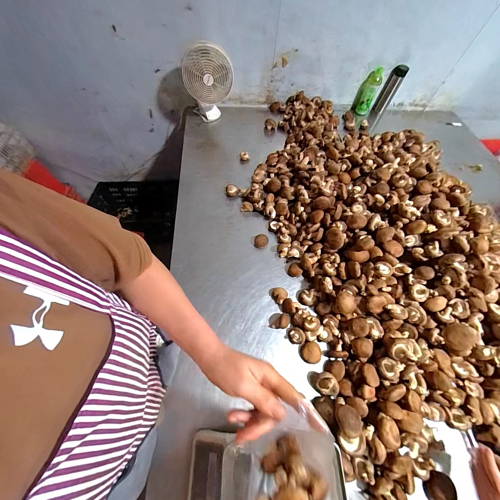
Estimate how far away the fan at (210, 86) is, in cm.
100.1
